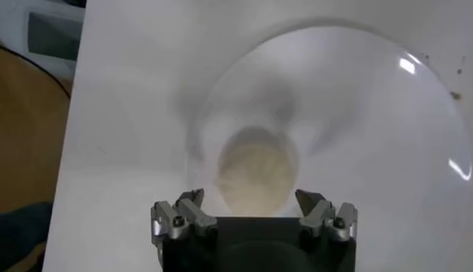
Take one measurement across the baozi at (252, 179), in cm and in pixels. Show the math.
Real size ≈ 8.9 cm
Endpoints: (217, 179), (294, 179)
Size in the image = 294 − 217 = 77 px
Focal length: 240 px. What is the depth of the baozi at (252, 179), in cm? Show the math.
Depth = focal length × real size / size in the image = 240 × 8.9 / 77 = 27.7 cm
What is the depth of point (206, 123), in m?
0.27
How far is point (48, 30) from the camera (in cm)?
74.4
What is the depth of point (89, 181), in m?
0.27
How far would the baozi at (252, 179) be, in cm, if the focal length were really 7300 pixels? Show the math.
Depth = focal length × real size / size in the image = 7300 × 8.9 / 77 = 843.8 cm
